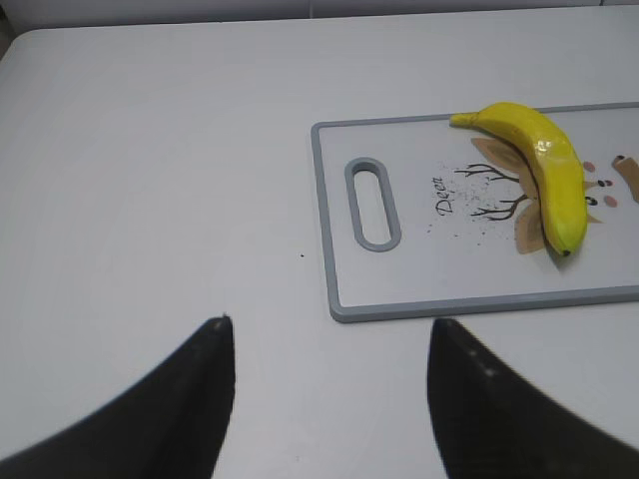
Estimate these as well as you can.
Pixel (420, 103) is 0.0 cm above the table.
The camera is 33.8 cm above the table.
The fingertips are 22.3 cm off the table.
